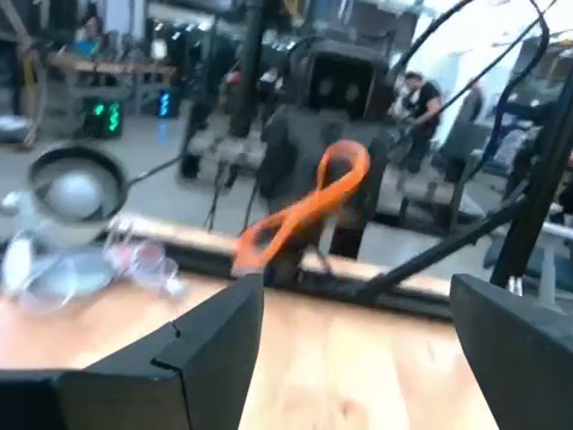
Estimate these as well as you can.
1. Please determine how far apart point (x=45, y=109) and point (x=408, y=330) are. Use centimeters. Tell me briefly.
Looks like 465.3 centimetres.
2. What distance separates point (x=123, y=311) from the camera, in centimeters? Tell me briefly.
52.7 centimetres or so.
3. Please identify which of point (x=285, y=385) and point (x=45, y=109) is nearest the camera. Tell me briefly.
Point (x=285, y=385), by the look of it.
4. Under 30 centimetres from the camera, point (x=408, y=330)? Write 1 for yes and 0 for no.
0
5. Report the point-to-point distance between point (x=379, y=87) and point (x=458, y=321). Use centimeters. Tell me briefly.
Roughly 19.3 centimetres.
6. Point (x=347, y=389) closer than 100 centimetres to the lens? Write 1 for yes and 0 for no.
1
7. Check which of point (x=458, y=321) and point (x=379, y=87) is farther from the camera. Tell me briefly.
Point (x=379, y=87) is the more distant one.
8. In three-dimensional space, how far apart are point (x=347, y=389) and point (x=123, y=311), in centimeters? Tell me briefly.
Around 30.7 centimetres.
